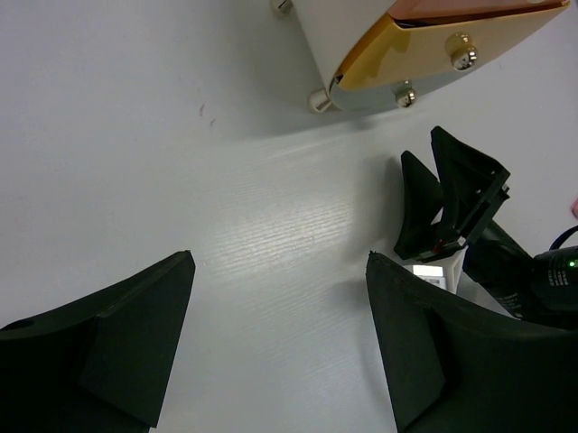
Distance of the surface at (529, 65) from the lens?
Roughly 57.6cm.

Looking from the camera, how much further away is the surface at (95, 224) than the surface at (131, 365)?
Roughly 21.4cm.

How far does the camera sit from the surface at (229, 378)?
Roughly 32.5cm.

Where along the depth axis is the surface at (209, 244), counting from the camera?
Roughly 34.1cm.

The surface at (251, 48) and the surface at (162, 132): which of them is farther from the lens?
The surface at (251, 48).

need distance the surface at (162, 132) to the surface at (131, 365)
Roughly 29.1cm.

